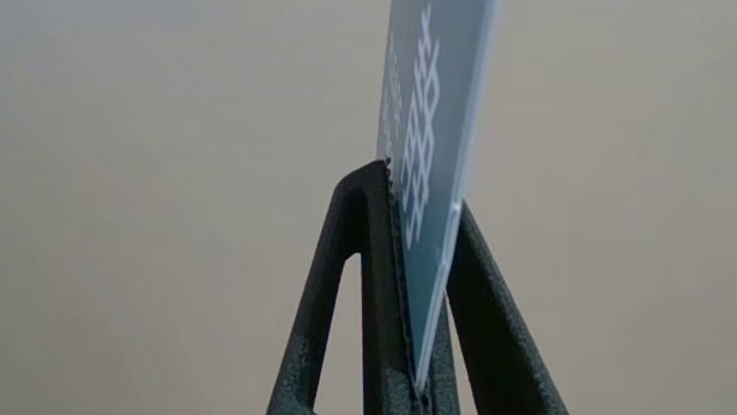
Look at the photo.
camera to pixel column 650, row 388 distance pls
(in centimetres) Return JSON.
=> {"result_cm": 66.2}
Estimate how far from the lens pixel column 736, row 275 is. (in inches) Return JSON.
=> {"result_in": 24.4}
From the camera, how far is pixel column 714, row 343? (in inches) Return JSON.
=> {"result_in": 25.4}
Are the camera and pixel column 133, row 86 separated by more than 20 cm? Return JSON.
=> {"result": true}
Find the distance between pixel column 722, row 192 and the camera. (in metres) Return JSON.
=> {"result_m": 0.589}
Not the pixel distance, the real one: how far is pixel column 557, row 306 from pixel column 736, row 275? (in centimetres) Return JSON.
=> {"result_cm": 14.0}
